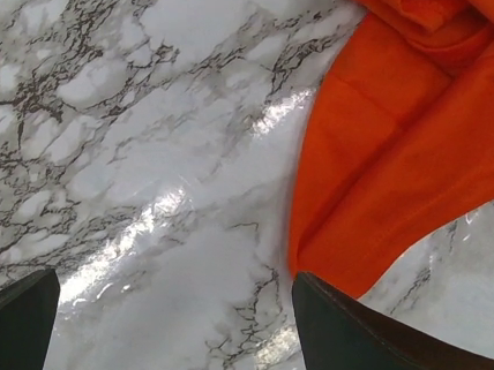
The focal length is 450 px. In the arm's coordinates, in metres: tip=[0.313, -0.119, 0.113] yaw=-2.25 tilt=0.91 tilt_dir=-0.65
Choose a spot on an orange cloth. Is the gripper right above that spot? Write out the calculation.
Orange cloth: pixel (434, 115)
Spot straight below the gripper: (186, 266)
Gap right in the picture: about 0.123 m
Gap up in the picture: about 0.074 m
Picture right, in the arm's axes = (cos(yaw), sin(yaw)) = (cos(-2.25), sin(-2.25)) = (-0.628, -0.778)
Picture up, in the arm's axes = (-sin(yaw), cos(yaw)) = (0.778, -0.628)
Move = gap right * picture right + gap up * picture up = 0.123 * (-0.628, -0.778) + 0.074 * (0.778, -0.628) = (-0.020, -0.142) m
Goal = tip + move = (0.313, -0.119) + (-0.020, -0.142) = (0.293, -0.261) m
Distance to move = sqrt((-0.020)^2 + (-0.142)^2) = 0.143 m
Lined up (within 0.02 m)? 0.143 >= 0.02, so no
